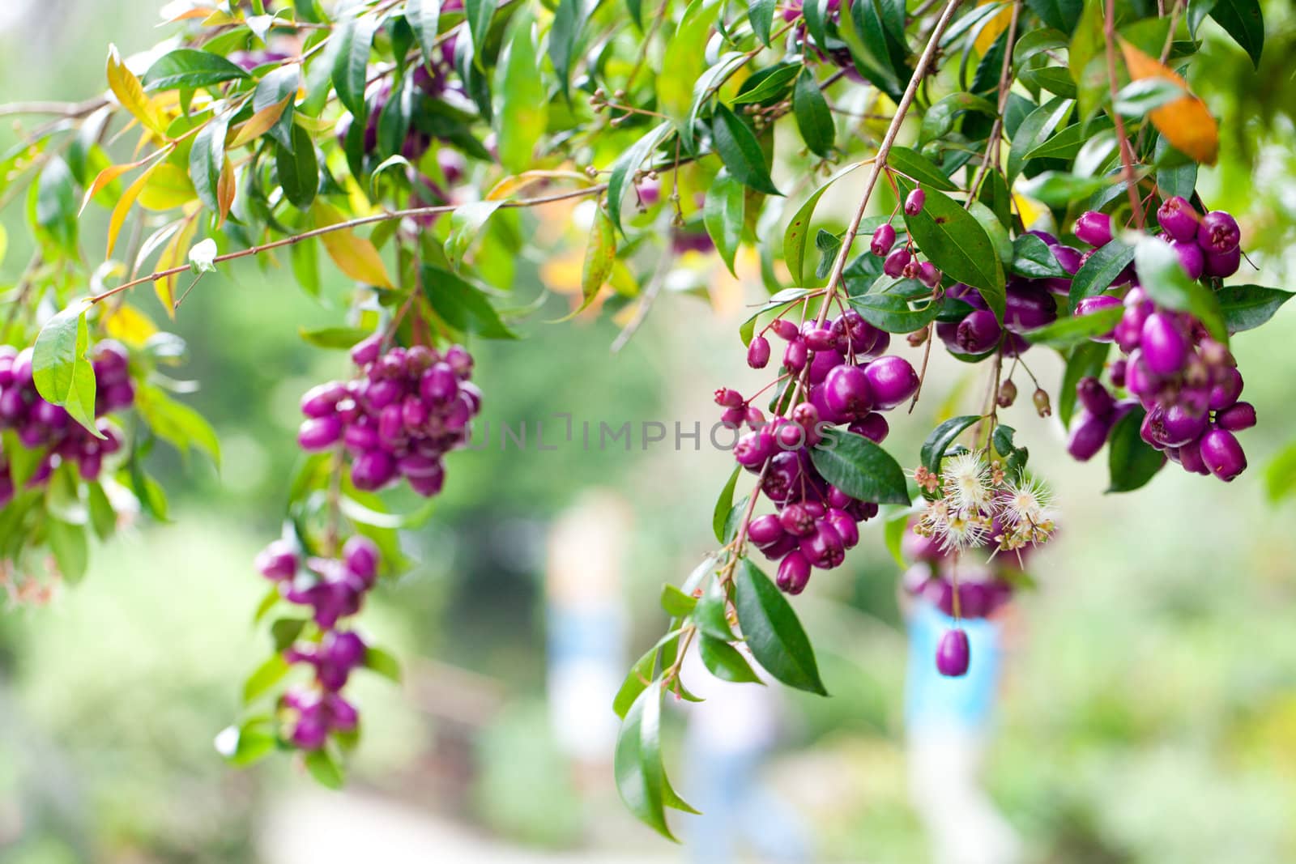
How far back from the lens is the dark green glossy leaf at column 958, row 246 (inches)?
22.1

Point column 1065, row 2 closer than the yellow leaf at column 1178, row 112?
No.

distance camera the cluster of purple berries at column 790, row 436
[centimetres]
54.3

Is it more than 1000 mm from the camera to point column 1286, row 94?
No.

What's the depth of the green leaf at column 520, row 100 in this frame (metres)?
0.535

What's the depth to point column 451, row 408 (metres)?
0.724

